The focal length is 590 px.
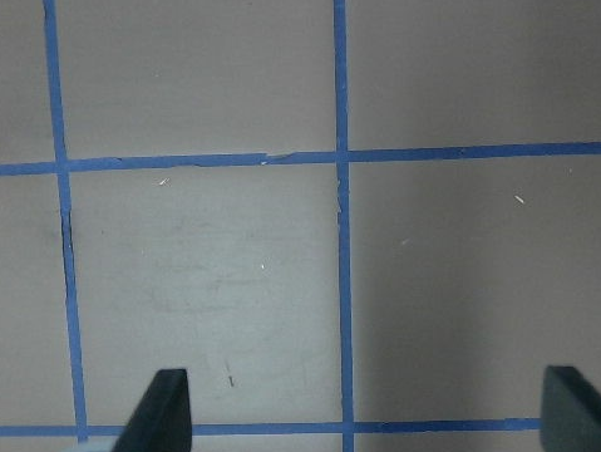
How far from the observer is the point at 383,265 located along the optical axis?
49.9 cm

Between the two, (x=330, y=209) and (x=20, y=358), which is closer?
(x=330, y=209)

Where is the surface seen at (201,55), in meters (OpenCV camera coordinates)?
(-0.082, -0.141, 0.492)

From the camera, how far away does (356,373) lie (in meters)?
0.511

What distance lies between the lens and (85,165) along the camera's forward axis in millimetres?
509

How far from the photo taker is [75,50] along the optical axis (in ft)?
1.636

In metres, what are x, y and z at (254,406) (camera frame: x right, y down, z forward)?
(-0.041, 0.160, 0.522)

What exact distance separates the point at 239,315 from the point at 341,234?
115 mm

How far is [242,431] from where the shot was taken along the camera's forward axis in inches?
20.67

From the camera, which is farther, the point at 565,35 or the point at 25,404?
the point at 25,404

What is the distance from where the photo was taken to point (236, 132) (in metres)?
0.496

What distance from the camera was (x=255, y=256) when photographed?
0.507m

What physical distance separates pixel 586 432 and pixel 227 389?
0.437 meters

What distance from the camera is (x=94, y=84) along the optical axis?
1.643 ft

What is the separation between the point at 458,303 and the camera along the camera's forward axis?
0.498 meters

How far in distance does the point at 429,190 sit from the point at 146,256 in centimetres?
25.0

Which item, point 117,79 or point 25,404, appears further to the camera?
point 25,404

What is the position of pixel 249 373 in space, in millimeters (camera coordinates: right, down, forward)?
(-45, 130, 519)

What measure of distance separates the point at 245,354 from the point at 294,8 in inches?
11.65

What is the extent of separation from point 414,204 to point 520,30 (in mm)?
163

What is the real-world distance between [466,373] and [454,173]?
17.4 centimetres
